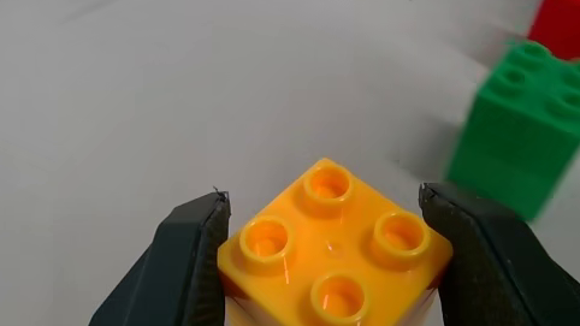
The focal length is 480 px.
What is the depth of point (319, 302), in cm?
7.6
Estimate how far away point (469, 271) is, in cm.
7.9
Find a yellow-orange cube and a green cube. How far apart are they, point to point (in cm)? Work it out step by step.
Yellow-orange cube: pixel (333, 270), depth: about 8.3 cm
Green cube: pixel (537, 107), depth: about 12.3 cm
Gap in the image plane: about 6.7 cm
Depth gap = 12.3 - 8.3 = 4.0 cm
Distance = sqrt(gap in the image plane^2 + depth gap^2) = sqrt(6.7^2 + 4.0^2) = 7.8 cm
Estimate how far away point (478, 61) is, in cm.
19.4
